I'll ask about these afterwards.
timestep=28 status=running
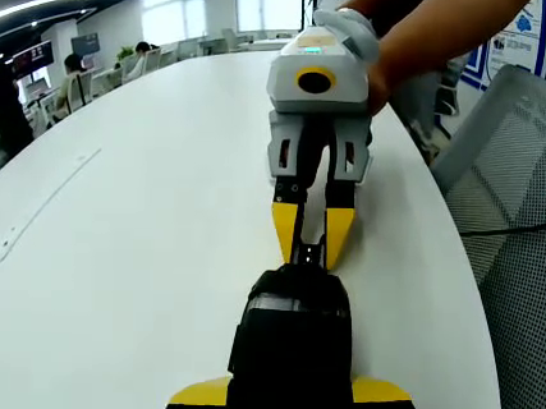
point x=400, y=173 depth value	32 centimeters
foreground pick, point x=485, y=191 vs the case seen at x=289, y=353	the case seen at x=289, y=353
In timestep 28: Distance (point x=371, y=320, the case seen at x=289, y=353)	12 centimeters
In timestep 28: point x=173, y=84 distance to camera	84 centimeters
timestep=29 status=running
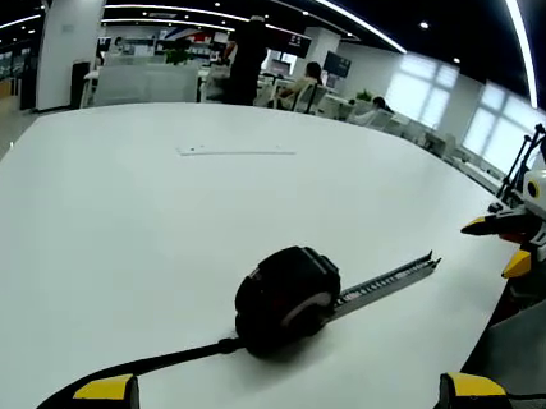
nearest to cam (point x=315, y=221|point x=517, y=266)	point x=517, y=266
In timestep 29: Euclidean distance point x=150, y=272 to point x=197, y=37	681 centimeters
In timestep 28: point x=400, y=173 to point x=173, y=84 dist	83 centimeters
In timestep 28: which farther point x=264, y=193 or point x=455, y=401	point x=264, y=193
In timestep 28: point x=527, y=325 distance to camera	12 centimeters
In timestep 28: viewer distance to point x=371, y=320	17 centimeters
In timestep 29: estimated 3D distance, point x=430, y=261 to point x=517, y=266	16 centimeters
